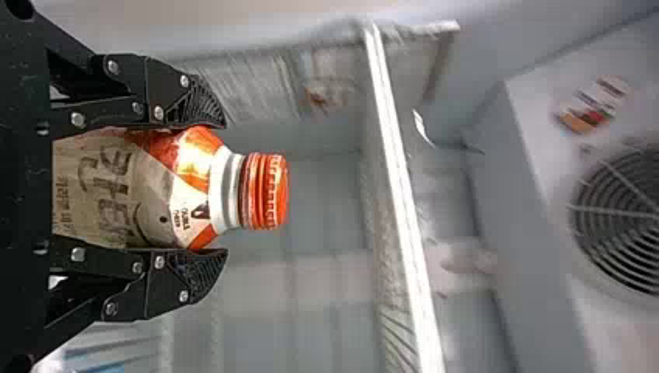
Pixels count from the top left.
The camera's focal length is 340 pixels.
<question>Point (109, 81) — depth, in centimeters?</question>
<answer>about 11.6 cm</answer>
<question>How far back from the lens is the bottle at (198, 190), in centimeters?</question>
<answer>about 15.0 cm</answer>
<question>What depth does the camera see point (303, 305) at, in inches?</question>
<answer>about 22.8 in</answer>
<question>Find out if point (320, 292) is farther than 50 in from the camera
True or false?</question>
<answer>false</answer>
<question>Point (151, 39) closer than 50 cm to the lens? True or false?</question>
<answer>true</answer>
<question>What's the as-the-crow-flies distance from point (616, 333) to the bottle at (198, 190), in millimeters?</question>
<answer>about 437 mm</answer>
